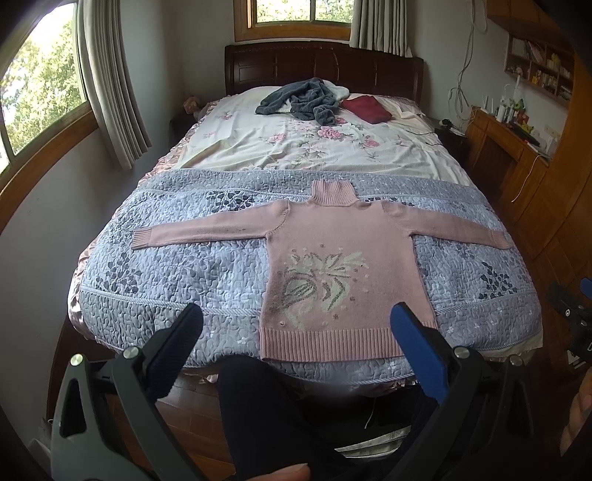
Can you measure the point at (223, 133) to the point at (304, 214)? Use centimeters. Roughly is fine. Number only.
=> 80
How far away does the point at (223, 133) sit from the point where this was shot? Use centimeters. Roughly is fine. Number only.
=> 116
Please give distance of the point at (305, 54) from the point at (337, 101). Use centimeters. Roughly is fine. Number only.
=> 63
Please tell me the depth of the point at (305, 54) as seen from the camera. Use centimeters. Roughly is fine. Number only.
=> 148
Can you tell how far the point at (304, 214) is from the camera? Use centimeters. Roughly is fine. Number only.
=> 77
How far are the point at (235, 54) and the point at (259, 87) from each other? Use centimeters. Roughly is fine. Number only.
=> 49
